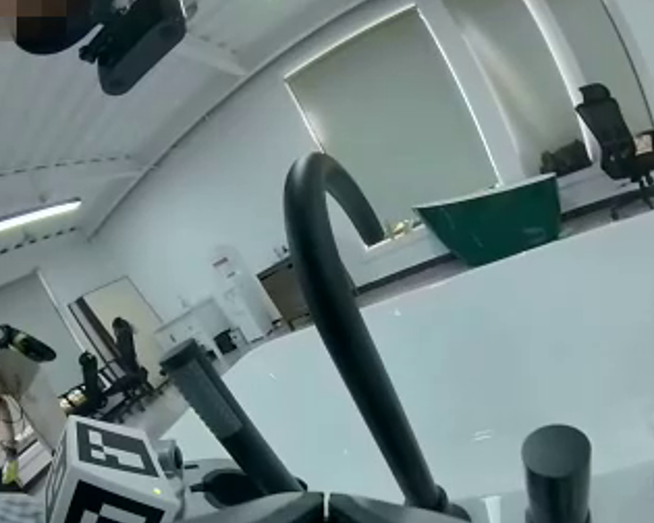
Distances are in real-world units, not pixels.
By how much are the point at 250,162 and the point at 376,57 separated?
1.81m

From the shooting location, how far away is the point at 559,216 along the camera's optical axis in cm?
239.0

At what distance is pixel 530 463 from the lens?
0.477 ft

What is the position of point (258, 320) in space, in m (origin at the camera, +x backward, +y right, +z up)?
(-3.897, -0.880, -0.739)

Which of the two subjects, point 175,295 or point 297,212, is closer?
point 297,212

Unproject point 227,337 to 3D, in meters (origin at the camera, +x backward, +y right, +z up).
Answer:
(-4.098, -1.381, -1.009)

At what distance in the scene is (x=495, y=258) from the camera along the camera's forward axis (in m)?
2.60

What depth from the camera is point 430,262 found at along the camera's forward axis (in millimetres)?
3391

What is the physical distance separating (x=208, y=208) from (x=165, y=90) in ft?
4.92

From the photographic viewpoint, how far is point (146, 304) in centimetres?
461.5

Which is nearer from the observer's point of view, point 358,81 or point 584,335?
point 584,335

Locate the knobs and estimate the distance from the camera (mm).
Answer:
[557,486], 130 mm

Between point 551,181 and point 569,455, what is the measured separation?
9.427ft

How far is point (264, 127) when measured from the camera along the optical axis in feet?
11.70

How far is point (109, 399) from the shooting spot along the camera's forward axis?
3594mm

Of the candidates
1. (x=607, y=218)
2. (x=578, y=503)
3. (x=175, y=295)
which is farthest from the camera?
(x=175, y=295)

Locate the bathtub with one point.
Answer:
[650, 308]

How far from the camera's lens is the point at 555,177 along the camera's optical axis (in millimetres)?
2333

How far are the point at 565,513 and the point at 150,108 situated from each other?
4.06 meters

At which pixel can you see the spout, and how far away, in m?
(351,326), 0.150 m
